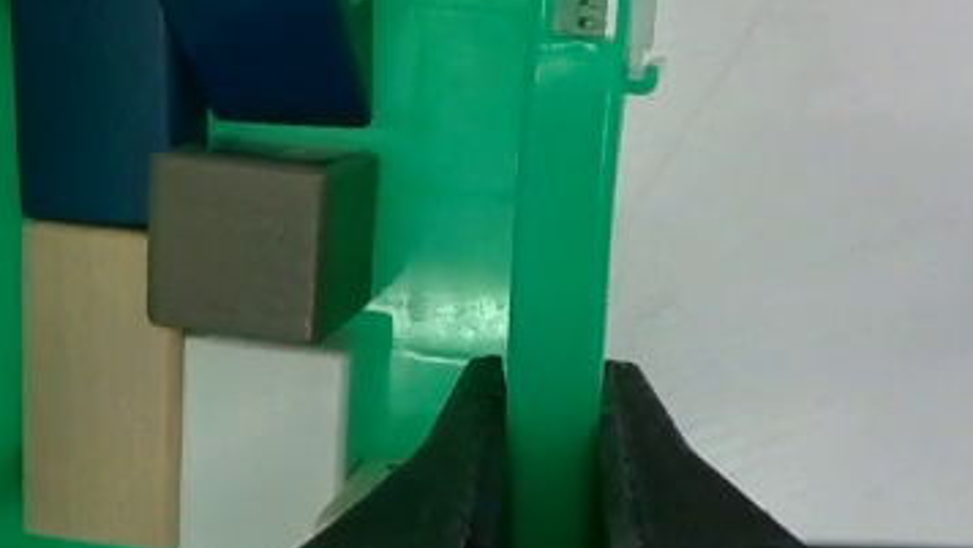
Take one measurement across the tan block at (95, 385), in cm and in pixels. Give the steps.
Real span ≈ 2.9 cm
Opposite edges: (25, 385), (178, 385)
Span in the image = 178 - 25 = 153 px
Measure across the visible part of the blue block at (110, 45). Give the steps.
Real span ≈ 2.8 cm
Opposite edges: (15, 51), (173, 42)
Span in the image = √((173 - 15)² + (51 - 42)²) = 158 px
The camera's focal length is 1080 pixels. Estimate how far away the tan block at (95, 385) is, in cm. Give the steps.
Distance from the camera = focal length · real span / span in the image = 1080 · 2.9 / 153 = 20.5 cm
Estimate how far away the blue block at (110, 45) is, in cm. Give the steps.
Distance from the camera = focal length · real span / span in the image = 1080 · 2.8 / 158 = 19.1 cm
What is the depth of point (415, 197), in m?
0.204
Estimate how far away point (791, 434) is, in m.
0.277
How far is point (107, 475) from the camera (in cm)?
20.8
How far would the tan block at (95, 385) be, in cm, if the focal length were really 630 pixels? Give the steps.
Distance from the camera = focal length · real span / span in the image = 630 · 2.9 / 153 = 11.9 cm
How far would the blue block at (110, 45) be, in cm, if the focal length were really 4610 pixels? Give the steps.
Distance from the camera = focal length · real span / span in the image = 4610 · 2.8 / 158 = 81.7 cm
